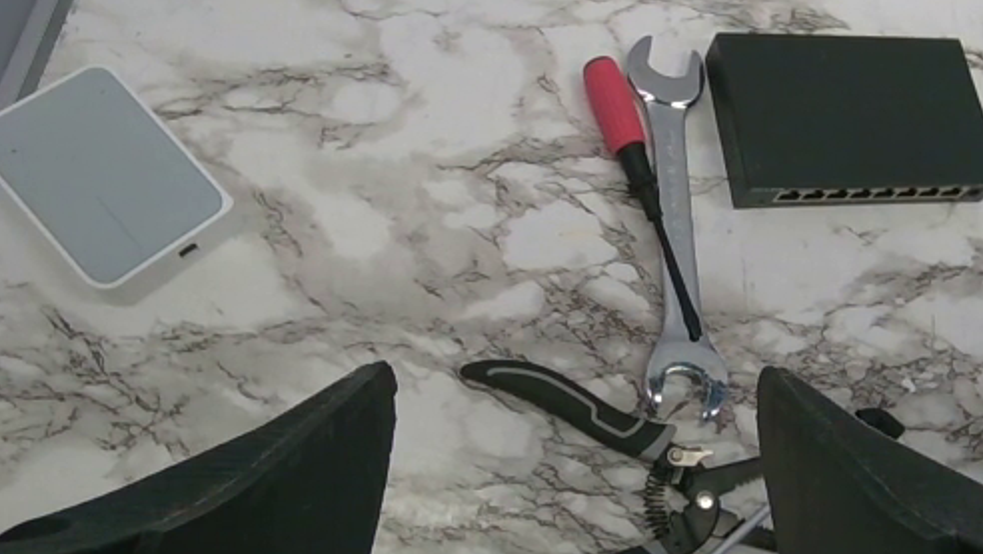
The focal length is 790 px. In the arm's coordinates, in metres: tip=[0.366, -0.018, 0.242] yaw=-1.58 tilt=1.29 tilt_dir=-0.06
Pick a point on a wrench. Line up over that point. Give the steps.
Wrench: at (668, 97)
Going straight down, the gripper lands at: (499, 524)
Gap right in the picture ~ 0.081 m
Gap up in the picture ~ 0.233 m
Picture right, in the arm's axes = (cos(yaw), sin(yaw)) = (cos(-1.58), sin(-1.58)) = (-0.009, -1.000)
Picture up, in the arm's axes = (-sin(yaw), cos(yaw)) = (1.000, -0.009)
Move = gap right * picture right + gap up * picture up = 0.081 * (-0.009, -1.000) + 0.233 * (1.000, -0.009) = (0.232, -0.083) m
Target = tip + move = (0.366, -0.018) + (0.232, -0.083) = (0.598, -0.101) m
Distance to move = sqrt(0.232**2 + (-0.083)**2) = 0.246 m
Already lined up (within 0.02 m)? 0.246 >= 0.02, so no
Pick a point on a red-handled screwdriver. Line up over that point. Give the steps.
Red-handled screwdriver: at (614, 105)
Going straight down, the gripper lands at: (499, 524)
Gap right in the picture ~ 0.048 m
Gap up in the picture ~ 0.217 m
Picture right, in the arm's axes = (cos(yaw), sin(yaw)) = (cos(-1.58), sin(-1.58)) = (-0.009, -1.000)
Picture up, in the arm's axes = (-sin(yaw), cos(yaw)) = (1.000, -0.009)
Move = gap right * picture right + gap up * picture up = 0.048 * (-0.009, -1.000) + 0.217 * (1.000, -0.009) = (0.217, -0.050) m
Target = tip + move = (0.366, -0.018) + (0.217, -0.050) = (0.583, -0.068) m
Distance to move = sqrt(0.217**2 + (-0.050)**2) = 0.223 m
Already lined up (within 0.02 m)? 0.223 >= 0.02, so no
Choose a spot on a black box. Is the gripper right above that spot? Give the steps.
Black box: at (828, 117)
Going straight down, the gripper lands at: (499, 524)
Gap right in the picture ~ 0.168 m
Gap up in the picture ~ 0.219 m
Picture right, in the arm's axes = (cos(yaw), sin(yaw)) = (cos(-1.58), sin(-1.58)) = (-0.009, -1.000)
Picture up, in the arm's axes = (-sin(yaw), cos(yaw)) = (1.000, -0.009)
Move = gap right * picture right + gap up * picture up = 0.168 * (-0.009, -1.000) + 0.219 * (1.000, -0.009) = (0.217, -0.170) m
Target = tip + move = (0.366, -0.018) + (0.217, -0.170) = (0.583, -0.188) m
Distance to move = sqrt(0.217**2 + (-0.170)**2) = 0.276 m
Lined up (within 0.02 m)? 0.276 >= 0.02, so no
